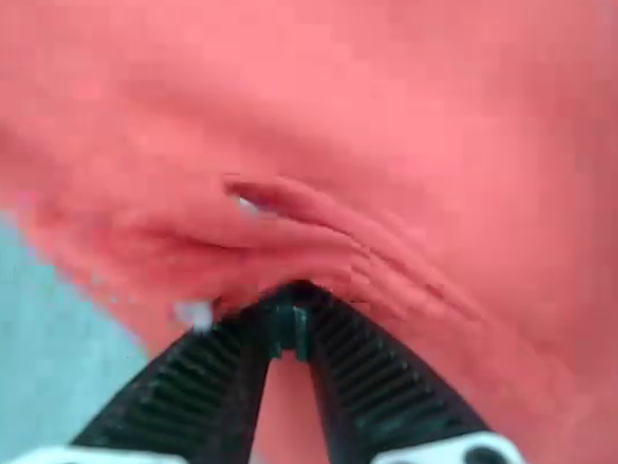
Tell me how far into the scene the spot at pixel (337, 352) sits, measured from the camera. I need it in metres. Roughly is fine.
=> 0.11 metres
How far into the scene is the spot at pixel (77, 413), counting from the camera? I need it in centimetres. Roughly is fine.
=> 16 centimetres
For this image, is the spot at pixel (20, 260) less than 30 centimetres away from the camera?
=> yes
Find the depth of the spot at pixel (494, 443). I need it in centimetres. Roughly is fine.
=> 8 centimetres
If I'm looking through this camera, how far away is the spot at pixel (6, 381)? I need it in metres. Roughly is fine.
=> 0.16 metres
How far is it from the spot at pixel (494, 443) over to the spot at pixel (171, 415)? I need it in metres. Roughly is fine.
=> 0.05 metres
